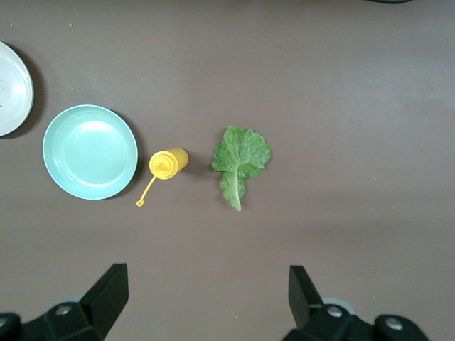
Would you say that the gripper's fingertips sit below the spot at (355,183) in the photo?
Yes
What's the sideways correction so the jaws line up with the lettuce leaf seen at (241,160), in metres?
Right by 0.040 m
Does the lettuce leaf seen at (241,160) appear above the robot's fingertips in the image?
Yes
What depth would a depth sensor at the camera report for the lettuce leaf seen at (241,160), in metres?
0.574 m
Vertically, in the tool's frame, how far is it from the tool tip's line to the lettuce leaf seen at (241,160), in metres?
Up by 0.036 m
